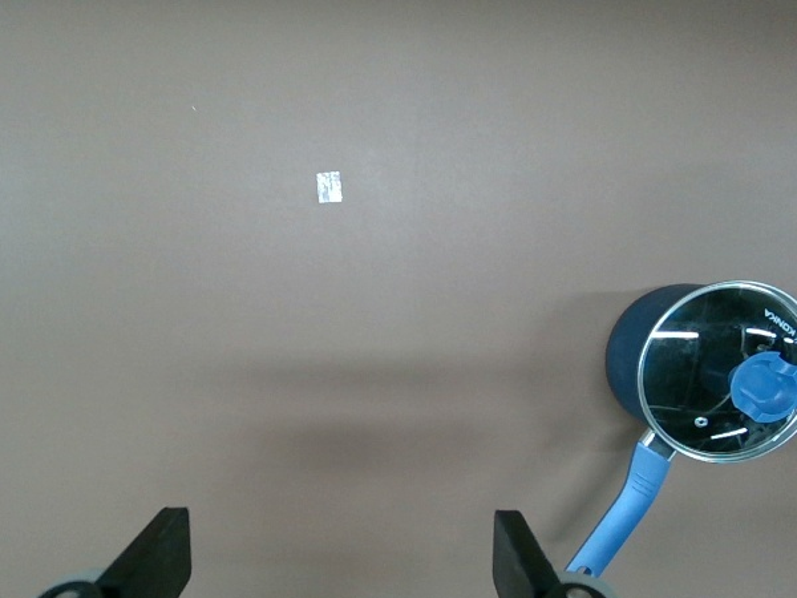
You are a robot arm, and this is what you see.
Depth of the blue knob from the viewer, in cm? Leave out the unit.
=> 42.7
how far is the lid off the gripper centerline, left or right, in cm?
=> right: 32.4
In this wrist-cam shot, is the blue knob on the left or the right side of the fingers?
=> right
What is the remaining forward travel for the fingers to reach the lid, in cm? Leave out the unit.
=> 30.5
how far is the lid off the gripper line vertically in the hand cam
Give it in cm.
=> up: 0.5
